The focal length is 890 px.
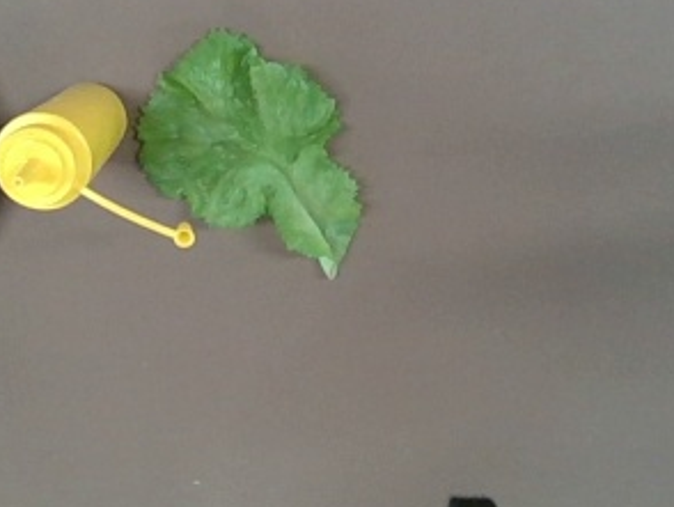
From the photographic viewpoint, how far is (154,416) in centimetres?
60.9

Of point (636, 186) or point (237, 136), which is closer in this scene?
point (237, 136)

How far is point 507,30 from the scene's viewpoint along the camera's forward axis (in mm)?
546

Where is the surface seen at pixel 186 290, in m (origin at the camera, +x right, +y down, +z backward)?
(-0.099, 0.024, -0.582)

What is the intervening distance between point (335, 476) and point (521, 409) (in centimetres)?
13.6

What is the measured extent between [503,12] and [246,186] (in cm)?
18.9

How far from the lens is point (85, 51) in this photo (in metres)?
0.53

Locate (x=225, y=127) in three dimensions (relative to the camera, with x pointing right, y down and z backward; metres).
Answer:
(-0.069, -0.077, -0.537)

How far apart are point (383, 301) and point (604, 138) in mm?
174

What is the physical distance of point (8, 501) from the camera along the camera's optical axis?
619mm

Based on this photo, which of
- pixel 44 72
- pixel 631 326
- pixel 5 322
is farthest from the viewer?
pixel 631 326

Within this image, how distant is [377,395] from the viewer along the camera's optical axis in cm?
61.8

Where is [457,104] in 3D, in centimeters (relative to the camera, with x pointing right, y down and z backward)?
(7.4, -9.3, -55.8)

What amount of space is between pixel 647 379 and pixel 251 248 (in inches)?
11.24

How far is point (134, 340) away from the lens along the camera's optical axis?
590 millimetres

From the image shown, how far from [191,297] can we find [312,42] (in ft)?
0.60

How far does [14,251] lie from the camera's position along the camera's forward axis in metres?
0.56

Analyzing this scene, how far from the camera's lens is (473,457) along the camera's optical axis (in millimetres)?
639

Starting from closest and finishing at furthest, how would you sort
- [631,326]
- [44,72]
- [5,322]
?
1. [44,72]
2. [5,322]
3. [631,326]

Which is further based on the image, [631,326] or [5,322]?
[631,326]

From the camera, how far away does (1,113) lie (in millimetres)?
533

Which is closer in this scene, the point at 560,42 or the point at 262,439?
the point at 560,42

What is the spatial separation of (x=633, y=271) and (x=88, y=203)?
35.9 cm
